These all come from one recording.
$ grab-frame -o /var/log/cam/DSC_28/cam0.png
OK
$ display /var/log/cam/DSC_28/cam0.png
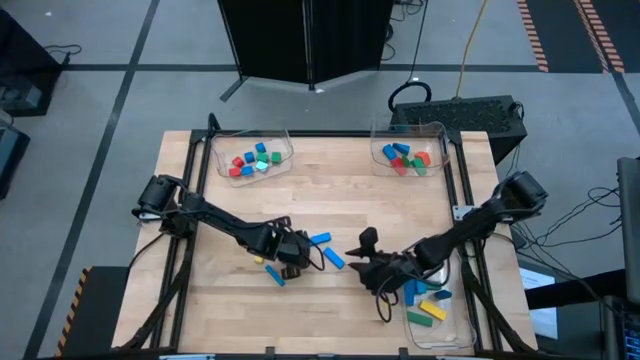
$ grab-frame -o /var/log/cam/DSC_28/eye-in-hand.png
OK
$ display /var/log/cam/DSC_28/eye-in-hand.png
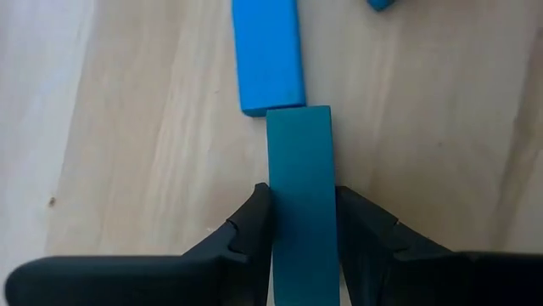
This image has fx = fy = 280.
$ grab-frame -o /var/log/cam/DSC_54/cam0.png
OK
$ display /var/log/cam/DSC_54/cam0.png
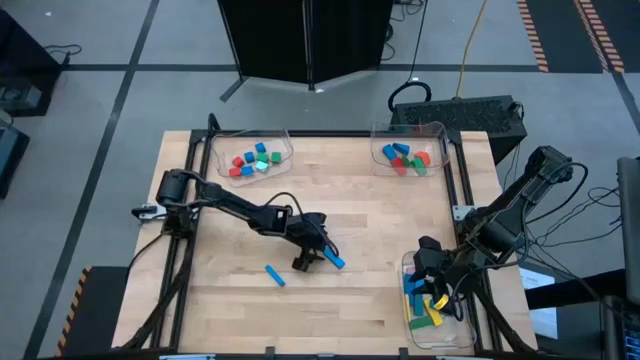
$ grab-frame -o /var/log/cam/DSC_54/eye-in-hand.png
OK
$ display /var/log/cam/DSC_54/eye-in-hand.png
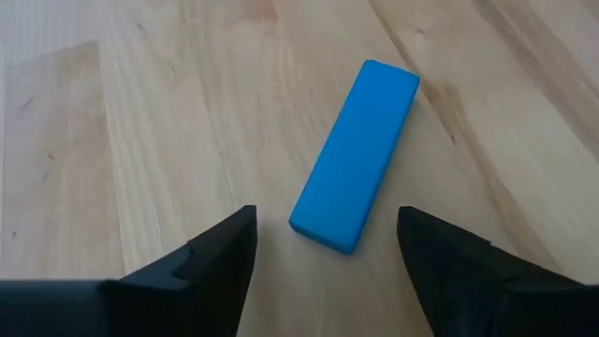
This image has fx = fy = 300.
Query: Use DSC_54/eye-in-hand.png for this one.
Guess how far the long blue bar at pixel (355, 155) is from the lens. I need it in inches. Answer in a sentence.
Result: The long blue bar at pixel (355, 155) appears at a camera distance of 4.3 inches.
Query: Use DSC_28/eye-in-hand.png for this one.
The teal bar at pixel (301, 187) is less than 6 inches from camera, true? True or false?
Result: true
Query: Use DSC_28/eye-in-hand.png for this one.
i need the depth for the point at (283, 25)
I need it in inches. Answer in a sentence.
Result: The distance between the lens and the point at (283, 25) is 3.9 inches.
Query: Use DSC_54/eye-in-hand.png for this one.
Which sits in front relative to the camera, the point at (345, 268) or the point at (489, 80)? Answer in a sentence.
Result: Checking the point at (345, 268) against the point at (489, 80), the one with less depth is the point at (345, 268).
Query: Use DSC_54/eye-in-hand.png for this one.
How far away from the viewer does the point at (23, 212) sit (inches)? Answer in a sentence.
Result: The range from the camera to the point at (23, 212) is 4.9 inches.
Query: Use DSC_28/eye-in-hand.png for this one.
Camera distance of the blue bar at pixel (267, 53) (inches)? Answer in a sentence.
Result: The blue bar at pixel (267, 53) appears at a camera distance of 4.0 inches.
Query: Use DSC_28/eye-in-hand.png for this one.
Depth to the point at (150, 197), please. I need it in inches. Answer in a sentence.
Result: The distance between the lens and the point at (150, 197) is 4.7 inches.
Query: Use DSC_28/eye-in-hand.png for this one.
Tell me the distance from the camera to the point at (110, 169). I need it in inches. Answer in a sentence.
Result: Looking through the camera, the point at (110, 169) is about 4.9 inches away.
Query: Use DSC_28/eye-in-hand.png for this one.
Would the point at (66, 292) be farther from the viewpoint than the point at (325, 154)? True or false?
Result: false
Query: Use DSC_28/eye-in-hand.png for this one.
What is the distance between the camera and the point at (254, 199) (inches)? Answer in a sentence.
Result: The image puts the point at (254, 199) at a depth of 3.6 inches.
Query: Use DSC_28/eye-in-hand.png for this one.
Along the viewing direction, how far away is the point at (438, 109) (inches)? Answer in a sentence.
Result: Along the camera's viewing axis, the point at (438, 109) is 4.1 inches out.
